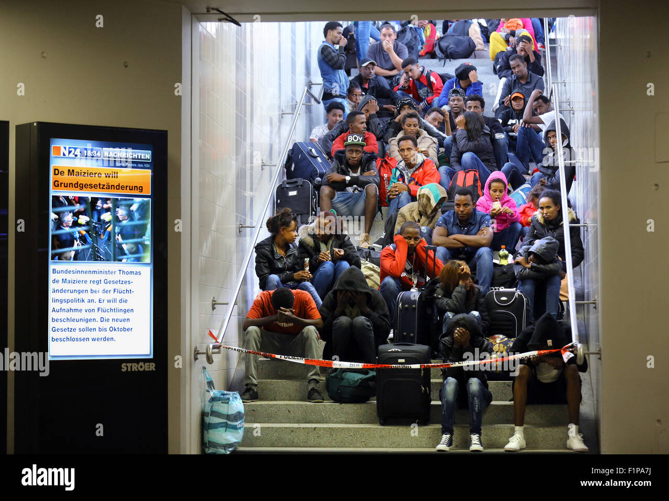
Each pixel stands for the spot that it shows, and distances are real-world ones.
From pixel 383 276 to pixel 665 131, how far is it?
8.64 feet

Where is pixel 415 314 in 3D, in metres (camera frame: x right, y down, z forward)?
(0.66, 0.52, 6.33)

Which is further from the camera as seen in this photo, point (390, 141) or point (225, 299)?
point (390, 141)

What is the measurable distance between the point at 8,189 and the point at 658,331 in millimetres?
4296

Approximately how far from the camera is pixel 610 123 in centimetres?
531

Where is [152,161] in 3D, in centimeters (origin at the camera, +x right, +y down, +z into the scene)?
(-120, -59, 513)

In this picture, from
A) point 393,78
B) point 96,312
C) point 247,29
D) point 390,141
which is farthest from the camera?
point 393,78

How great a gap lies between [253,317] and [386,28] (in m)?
5.94

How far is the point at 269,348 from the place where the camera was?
21.2 ft

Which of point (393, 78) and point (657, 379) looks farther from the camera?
point (393, 78)

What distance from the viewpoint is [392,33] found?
11.0m

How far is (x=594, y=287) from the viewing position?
225 inches

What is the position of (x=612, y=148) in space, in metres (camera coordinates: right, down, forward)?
(1.89, -0.70, 5.30)

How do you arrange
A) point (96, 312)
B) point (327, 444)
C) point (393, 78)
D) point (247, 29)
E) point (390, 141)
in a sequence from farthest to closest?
point (393, 78)
point (390, 141)
point (247, 29)
point (327, 444)
point (96, 312)

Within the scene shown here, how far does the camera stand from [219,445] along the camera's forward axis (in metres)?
5.57

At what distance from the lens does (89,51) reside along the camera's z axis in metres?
5.23

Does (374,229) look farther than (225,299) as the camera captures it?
Yes

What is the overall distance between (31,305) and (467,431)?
3.12 meters

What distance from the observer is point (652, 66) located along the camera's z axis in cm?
528

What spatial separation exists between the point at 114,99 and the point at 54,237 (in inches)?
41.8

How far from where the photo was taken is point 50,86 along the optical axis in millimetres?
5145

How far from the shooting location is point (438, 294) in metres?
6.27

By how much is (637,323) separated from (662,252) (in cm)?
50
